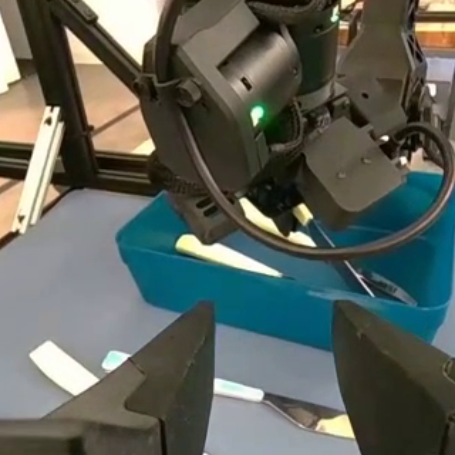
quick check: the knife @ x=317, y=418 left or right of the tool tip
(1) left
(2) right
(2) right
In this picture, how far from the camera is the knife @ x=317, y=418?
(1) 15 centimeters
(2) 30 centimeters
(2) 30 centimeters
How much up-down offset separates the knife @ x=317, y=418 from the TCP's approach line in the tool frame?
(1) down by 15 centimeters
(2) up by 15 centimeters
(1) down by 15 centimeters
